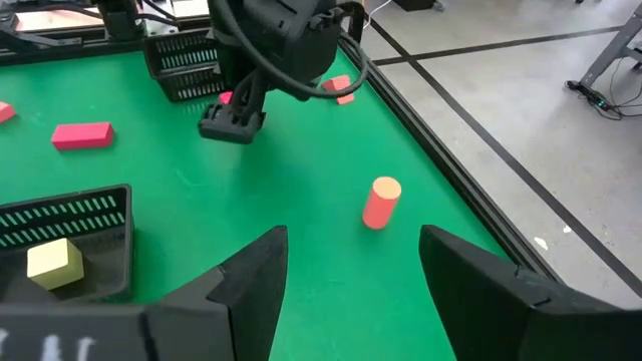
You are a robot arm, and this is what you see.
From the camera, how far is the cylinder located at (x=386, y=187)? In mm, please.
330
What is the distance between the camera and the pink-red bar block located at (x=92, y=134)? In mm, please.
401
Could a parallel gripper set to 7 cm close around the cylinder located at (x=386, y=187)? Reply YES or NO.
YES
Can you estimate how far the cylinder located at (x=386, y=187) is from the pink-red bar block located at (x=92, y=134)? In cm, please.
36.3
